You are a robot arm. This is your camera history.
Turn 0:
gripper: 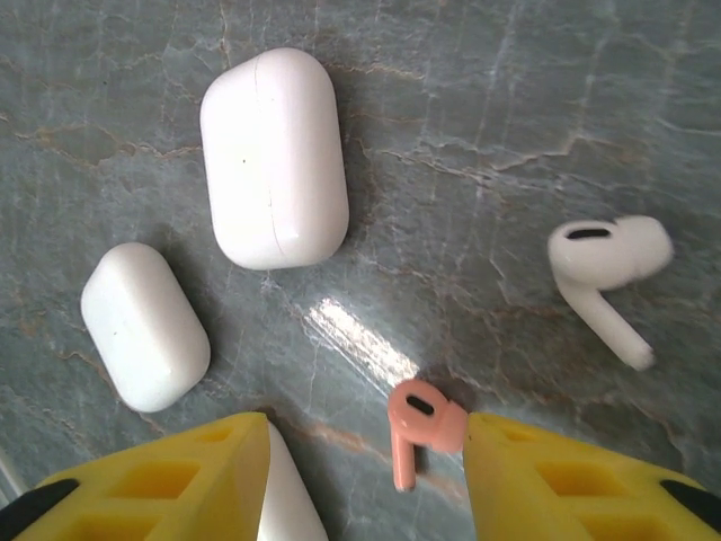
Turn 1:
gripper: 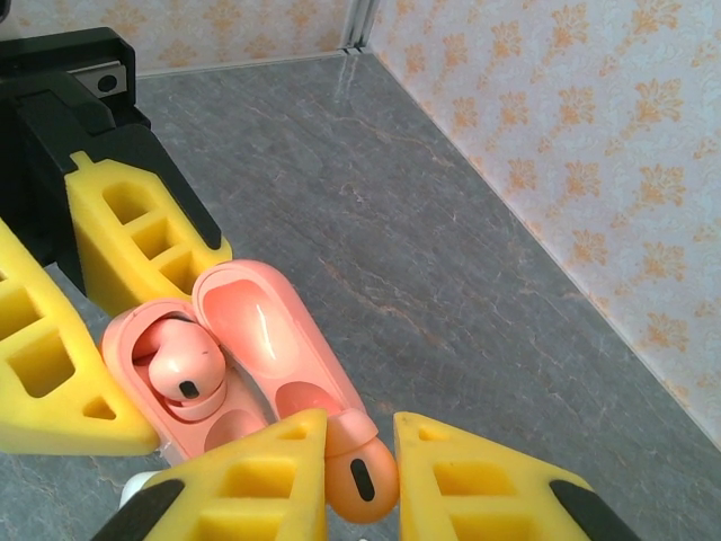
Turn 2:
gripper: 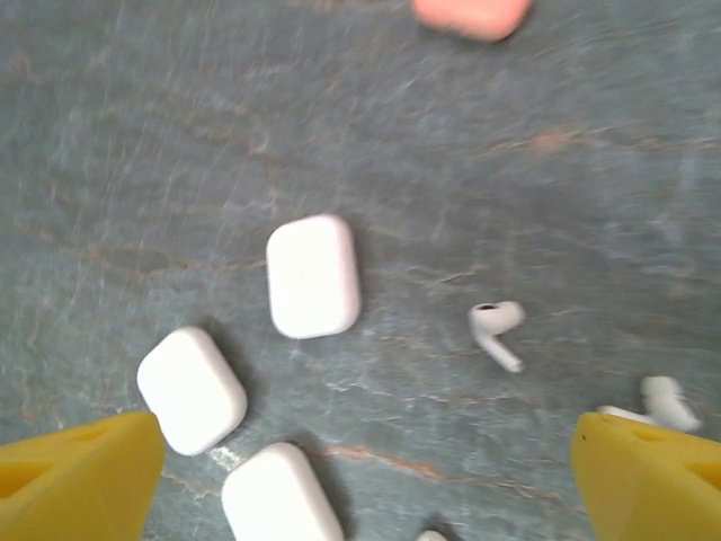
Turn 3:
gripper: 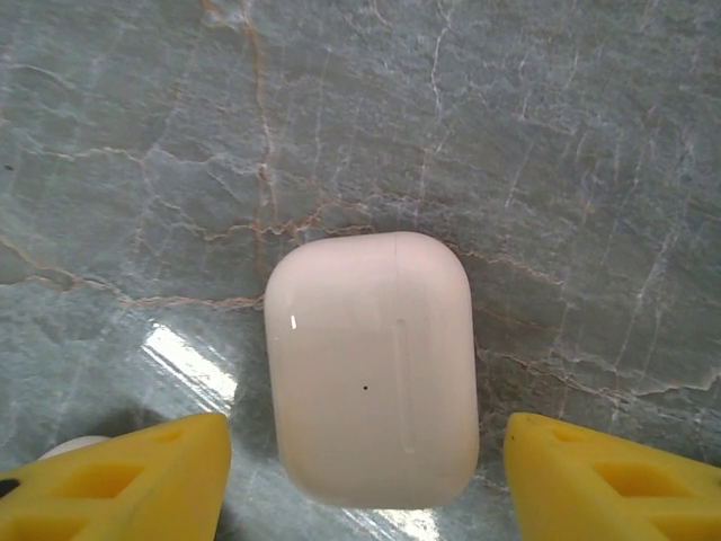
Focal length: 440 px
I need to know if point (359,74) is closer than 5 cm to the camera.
nope
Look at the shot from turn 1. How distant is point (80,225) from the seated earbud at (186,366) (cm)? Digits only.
5.2
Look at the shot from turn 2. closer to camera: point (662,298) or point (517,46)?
point (662,298)
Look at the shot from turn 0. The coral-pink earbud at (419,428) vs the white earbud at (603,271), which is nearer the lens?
white earbud
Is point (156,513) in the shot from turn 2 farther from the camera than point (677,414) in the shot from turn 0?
yep
